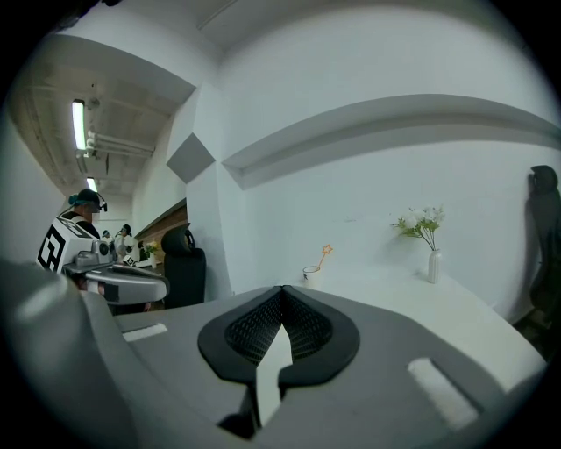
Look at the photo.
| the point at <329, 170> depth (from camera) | 23.0 inches. |
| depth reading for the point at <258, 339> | 2.7 inches. |
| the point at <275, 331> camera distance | 3.4 inches. |
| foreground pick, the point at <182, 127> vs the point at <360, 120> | The point at <360, 120>. |
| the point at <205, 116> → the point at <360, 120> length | 33.7 inches. |
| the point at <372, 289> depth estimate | 17.7 inches. |
